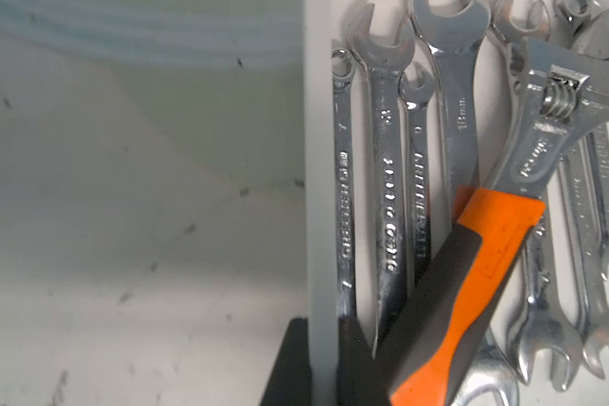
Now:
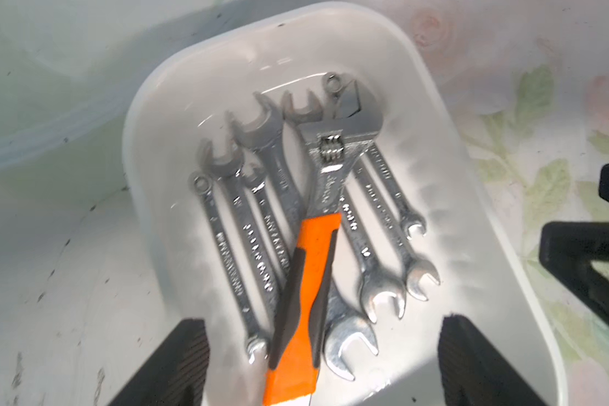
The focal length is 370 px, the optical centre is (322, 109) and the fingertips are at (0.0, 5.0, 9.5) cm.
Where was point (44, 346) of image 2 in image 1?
[106, 379]
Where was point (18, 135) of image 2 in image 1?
[170, 18]
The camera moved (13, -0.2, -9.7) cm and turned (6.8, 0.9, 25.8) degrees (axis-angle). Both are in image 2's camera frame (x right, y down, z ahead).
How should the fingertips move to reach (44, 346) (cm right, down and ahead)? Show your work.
In image 1: (106, 379)
Lens distortion: small
Without the rotation = (106, 379) rotated by (-6.8, -0.9, -25.8) degrees = (240, 535)
Disparity in x = 240 - 44 = 196 px
Pixels from centre = 240 - 322 = -82 px
Depth = (focal length * move right - pixels from centre * move ahead) / disparity = (370 * 13 - (-82) * (-9.7)) / 196 = (4810 - 795.4) / 196 = 4014.6 / 196 = 20.5 cm
Right of the camera ~ -15.5 cm
Down from the camera ~ 12.3 cm
Offset = (right, down, depth) - fingertips = (-15.5, 12.3, 20.5) - (0.0, 5.0, 9.5) = (-15.5, 7.3, 11.0) cm
Would the fingertips close on that exact spot? no
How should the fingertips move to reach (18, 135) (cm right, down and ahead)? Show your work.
In image 1: (170, 18)
Lens distortion: small
Without the rotation = (170, 18) rotated by (-6.8, -0.9, -25.8) degrees = (150, 137)
Disparity in x = 150 - 18 = 132 px
Pixels from centre = 150 - 322 = -172 px
Depth = (focal length * move right - pixels from centre * move ahead) / disparity = (370 * 13 - (-172) * (-9.7)) / 132 = (4810 - 1668.4) / 132 = 3141.6 / 132 = 23.8 cm
Right of the camera ~ -19.6 cm
Down from the camera ~ 1.5 cm
Offset = (right, down, depth) - fingertips = (-19.6, 1.5, 23.8) - (0.0, 5.0, 9.5) = (-19.6, -3.5, 14.3) cm
Would the fingertips close on that exact spot? no
